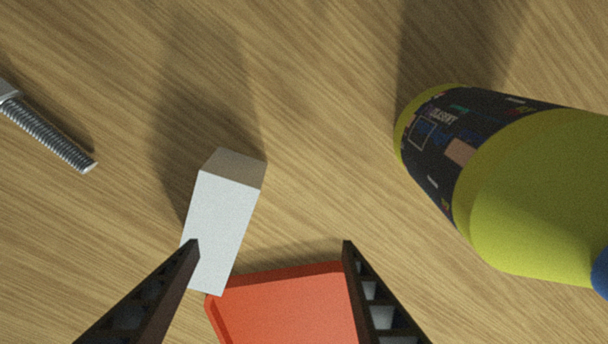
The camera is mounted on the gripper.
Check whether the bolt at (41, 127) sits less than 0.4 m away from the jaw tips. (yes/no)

Yes.

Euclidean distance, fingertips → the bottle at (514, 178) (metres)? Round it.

Approximately 0.11 m.

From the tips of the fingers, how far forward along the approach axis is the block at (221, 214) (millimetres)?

Approximately 16 mm.

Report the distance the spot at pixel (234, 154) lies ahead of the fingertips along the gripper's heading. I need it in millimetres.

Approximately 50 mm.

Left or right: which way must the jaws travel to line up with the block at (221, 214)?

Left.

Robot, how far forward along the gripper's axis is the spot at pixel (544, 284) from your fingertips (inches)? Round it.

Approximately 2 in.

